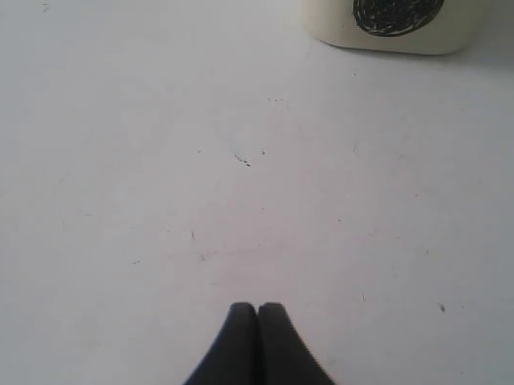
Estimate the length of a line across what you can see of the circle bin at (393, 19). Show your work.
Real span ≈ 13.9 cm
Edge pixels: (305, 27), (477, 27)
Apparent span = 477 − 305 = 172 px
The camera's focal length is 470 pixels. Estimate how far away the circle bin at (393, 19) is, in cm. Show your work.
Depth = focal length × real span ÷ apparent span = 470 × 13.9 ÷ 172 = 38.0 cm
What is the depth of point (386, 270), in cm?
26.2
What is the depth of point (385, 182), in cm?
30.7
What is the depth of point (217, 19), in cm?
43.0
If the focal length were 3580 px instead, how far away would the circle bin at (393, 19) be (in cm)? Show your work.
Depth = focal length × real span ÷ apparent span = 3580 × 13.9 ÷ 172 = 289.3 cm
